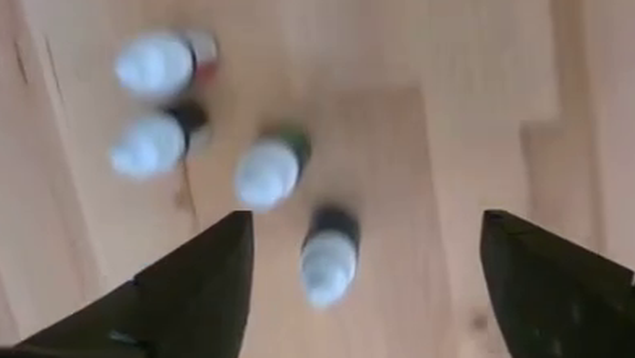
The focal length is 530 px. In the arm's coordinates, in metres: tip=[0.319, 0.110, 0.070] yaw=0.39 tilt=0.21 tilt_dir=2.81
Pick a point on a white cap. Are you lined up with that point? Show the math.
White cap: pixel (146, 153)
Where the gripper would land: (396, 158)
Gap right in the picture ≈ -0.068 m
Gap up in the picture ≈ 0.010 m
Picture right, in the arm's axes = (cos(yaw), sin(yaw)) = (cos(0.39), sin(0.39)) = (0.925, 0.380)
Picture up, in the arm's axes = (-sin(yaw), cos(yaw)) = (-0.380, 0.925)
Move = gap right × picture right + gap up × picture up = -0.068 × (0.925, 0.380) + 0.010 × (-0.380, 0.925) = (-0.067, -0.017) m
Goal = tip + move = (0.319, 0.110) + (-0.067, -0.017) = (0.252, 0.093) m
Distance to move = √((-0.067)² + (-0.017)²) = 0.069 m
Lined up (within 0.02 m)? 0.069 ≥ 0.02, so no
